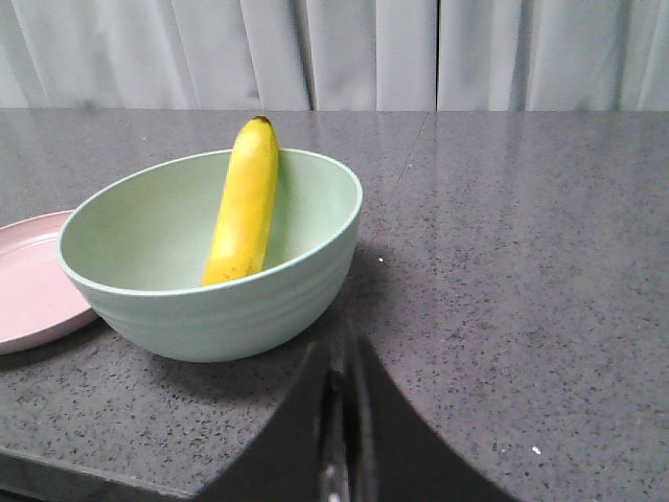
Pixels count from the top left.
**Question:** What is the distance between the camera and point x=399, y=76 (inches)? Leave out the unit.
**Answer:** 29.9

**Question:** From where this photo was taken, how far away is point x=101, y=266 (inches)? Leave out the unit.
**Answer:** 14.0

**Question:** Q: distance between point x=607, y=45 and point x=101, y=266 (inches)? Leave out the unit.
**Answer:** 25.6

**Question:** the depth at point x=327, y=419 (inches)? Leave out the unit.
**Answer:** 3.3

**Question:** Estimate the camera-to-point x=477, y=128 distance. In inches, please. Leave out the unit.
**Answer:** 27.1

